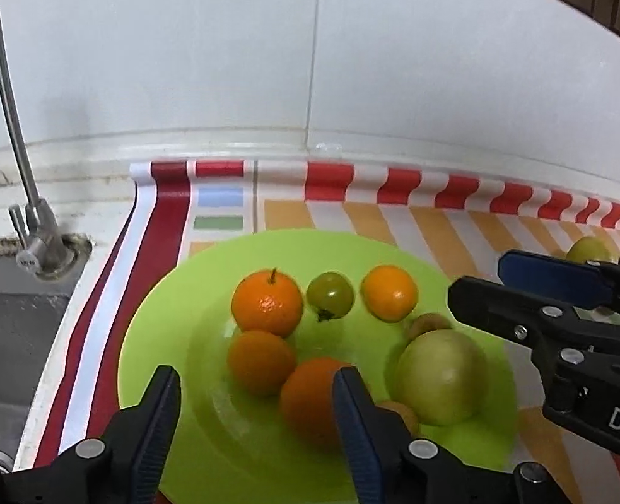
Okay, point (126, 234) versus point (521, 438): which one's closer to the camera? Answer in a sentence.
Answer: Out of point (126, 234) and point (521, 438), closest to the camera is point (521, 438).
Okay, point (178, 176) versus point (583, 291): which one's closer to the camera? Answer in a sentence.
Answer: Out of point (178, 176) and point (583, 291), closest to the camera is point (583, 291).
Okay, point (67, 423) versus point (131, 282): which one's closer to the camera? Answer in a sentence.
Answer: Out of point (67, 423) and point (131, 282), closest to the camera is point (67, 423).
